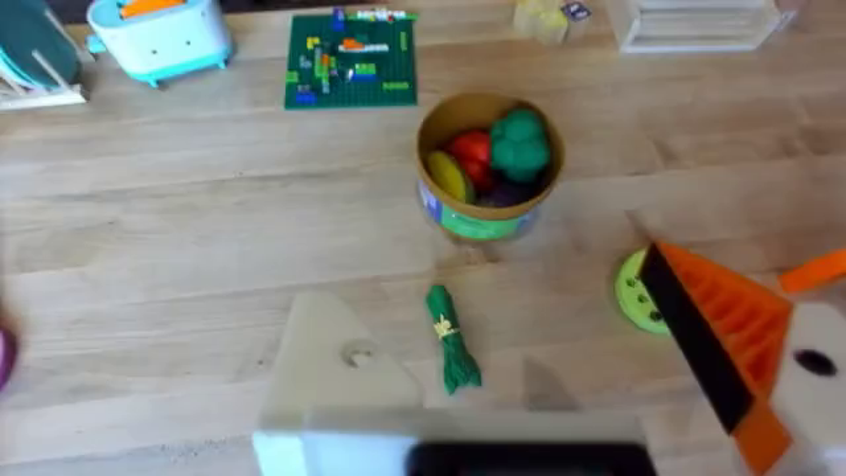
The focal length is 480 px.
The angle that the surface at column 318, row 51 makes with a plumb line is 86 degrees.
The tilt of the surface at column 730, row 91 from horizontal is 0 degrees.
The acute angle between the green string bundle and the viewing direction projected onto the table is 13 degrees.
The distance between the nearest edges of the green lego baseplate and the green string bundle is 264 mm.
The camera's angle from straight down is 27 degrees.
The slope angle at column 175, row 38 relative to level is 90 degrees.
